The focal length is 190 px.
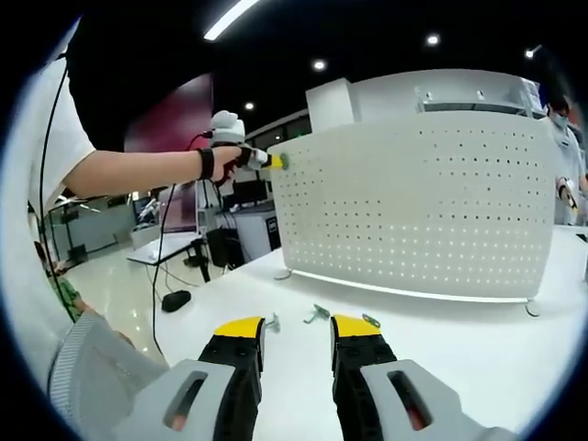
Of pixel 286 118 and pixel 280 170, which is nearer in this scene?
pixel 280 170

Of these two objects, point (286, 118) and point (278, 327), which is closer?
point (278, 327)

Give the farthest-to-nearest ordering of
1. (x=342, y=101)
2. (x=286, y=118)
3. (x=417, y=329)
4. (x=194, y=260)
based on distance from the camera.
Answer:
(x=286, y=118) > (x=194, y=260) > (x=342, y=101) > (x=417, y=329)

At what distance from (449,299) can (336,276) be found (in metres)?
0.289

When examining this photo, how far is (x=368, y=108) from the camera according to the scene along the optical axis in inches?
91.91

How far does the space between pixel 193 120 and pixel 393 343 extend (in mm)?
849

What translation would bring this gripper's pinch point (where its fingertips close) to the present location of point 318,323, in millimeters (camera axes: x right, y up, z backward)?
(30, -129, -209)

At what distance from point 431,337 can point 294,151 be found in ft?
1.632

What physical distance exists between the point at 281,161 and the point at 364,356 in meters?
0.490

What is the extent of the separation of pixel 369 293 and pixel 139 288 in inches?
122.56

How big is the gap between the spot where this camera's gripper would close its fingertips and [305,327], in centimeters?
24.4

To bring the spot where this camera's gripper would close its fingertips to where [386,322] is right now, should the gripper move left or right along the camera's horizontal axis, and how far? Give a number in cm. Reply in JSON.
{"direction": "right", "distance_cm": 15.4}

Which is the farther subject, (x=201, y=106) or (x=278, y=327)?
(x=201, y=106)

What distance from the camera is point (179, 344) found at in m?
0.285

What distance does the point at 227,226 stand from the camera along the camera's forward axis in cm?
283.1

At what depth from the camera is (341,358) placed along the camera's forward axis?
0.218 feet

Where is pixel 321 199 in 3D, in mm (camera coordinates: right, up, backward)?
(57, 64, -450)

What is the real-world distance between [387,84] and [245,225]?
2.926m

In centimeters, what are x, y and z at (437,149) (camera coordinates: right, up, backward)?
(25.1, 13.9, -25.8)

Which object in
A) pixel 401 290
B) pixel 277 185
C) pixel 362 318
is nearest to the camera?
pixel 362 318

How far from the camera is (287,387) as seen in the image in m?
0.202

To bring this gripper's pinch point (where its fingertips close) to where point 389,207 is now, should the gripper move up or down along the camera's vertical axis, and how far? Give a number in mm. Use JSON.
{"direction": "up", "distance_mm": 94}

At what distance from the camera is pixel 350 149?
0.370 metres

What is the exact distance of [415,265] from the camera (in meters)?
0.340

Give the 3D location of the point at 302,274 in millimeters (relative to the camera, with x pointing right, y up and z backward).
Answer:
(17, -138, -558)

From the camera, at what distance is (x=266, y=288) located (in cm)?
49.9

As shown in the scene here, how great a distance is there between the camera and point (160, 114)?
1.883 ft
